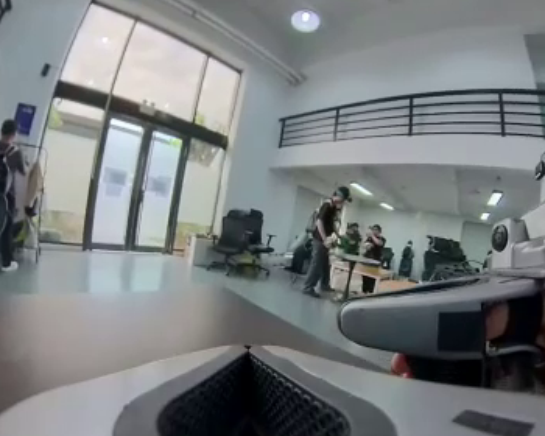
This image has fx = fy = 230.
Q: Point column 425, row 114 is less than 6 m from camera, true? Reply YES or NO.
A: YES
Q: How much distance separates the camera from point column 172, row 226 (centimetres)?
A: 431.8 cm
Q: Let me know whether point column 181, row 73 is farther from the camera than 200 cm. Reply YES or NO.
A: YES
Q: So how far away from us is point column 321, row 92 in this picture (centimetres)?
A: 489.2 cm
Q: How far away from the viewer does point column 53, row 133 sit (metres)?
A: 2.586 m
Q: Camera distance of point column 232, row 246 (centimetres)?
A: 400.8 cm
